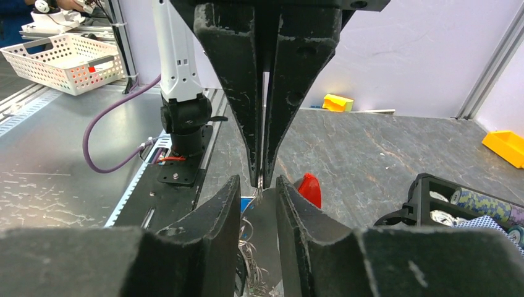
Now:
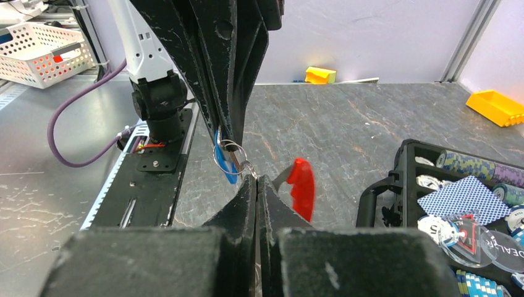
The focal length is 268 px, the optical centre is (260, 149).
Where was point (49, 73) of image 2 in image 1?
[83, 81]
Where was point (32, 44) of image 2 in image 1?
[69, 54]
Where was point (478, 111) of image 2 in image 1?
[494, 150]
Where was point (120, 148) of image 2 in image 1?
[142, 157]
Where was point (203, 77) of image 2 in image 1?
moved
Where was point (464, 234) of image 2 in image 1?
hidden
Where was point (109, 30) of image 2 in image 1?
[142, 46]
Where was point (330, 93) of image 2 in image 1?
[347, 121]
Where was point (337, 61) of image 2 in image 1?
[355, 90]
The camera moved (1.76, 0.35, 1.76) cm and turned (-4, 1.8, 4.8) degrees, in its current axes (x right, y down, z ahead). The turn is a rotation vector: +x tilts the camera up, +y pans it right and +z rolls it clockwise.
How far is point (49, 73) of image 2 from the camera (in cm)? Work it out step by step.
Match in image 1: (83, 81)
Lens distortion: small
Without the rotation = (83, 81) rotated by (4, -1.8, -4.8) degrees = (61, 75)
Shift in x = 61 - 49 = 12 px
Pixels from centre = 61 - 260 = -199 px
Depth = (focal length * move right - pixels from centre * move ahead) / shift = (268 * 1.76 - (-199) * 1.76) / 12 = (471.68 - (-350.24)) / 12 = 821.92 / 12 = 68.5 cm
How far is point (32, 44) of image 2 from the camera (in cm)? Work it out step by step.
Match in image 1: (69, 54)
Lens distortion: small
Without the rotation = (69, 54) rotated by (4, -1.8, -4.8) degrees = (42, 48)
Shift in x = 42 - 32 = 10 px
Pixels from centre = 42 - 260 = -218 px
Depth = (focal length * move right - pixels from centre * move ahead) / shift = (268 * 1.76 - (-218) * 1.76) / 10 = (471.68 - (-383.68)) / 10 = 855.36 / 10 = 85.5 cm
